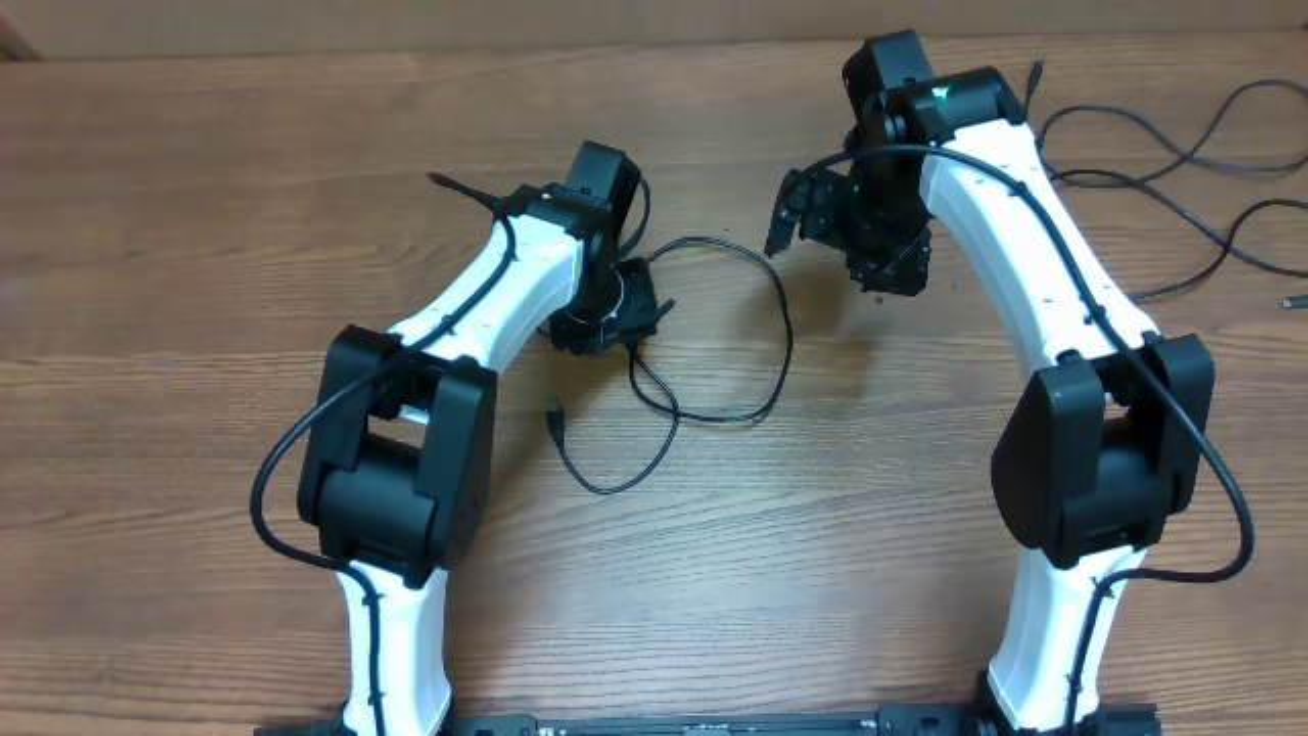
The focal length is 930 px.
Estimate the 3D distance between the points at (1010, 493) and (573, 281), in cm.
32.1
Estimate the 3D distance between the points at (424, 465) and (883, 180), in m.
0.369
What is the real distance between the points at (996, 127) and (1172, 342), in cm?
17.7
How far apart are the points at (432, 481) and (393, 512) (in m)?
0.030
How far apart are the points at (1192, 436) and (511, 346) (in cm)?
39.4
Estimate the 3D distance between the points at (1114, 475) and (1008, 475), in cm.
5.6
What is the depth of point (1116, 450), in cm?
52.1
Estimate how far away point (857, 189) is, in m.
0.730
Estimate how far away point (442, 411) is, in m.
0.502
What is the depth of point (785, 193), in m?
0.789
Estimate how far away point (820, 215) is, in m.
0.766
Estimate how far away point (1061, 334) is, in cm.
49.8
